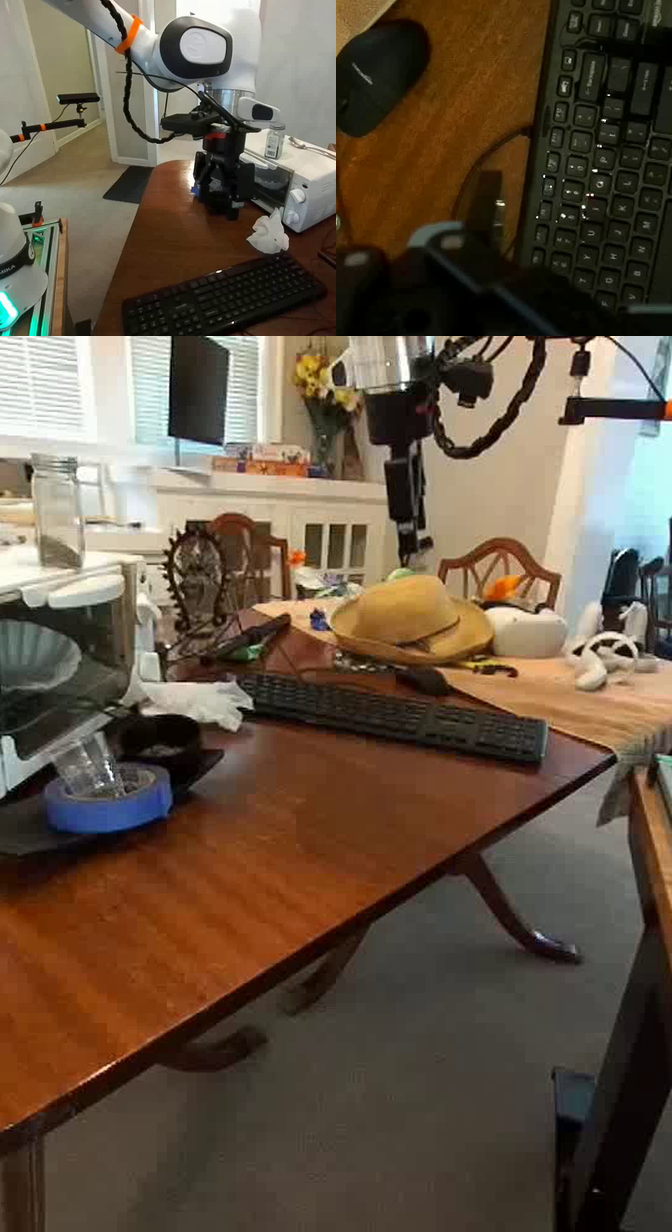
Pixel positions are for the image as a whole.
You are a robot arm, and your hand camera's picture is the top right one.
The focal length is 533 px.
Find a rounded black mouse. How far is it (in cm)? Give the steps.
Location: (374, 78)
Endpoints: (345, 45), (402, 98)
Size in pixels = √((402 - 345)² + (98 - 45)²) = 78 px
Physical size ≈ 6.0 cm
Distance from the camera = focal length × physical size / size in pixels = 533 × 6.0 / 78 = 41.0 cm
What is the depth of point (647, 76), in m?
0.37
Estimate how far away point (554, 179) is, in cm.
39.7
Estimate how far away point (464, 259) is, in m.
0.11
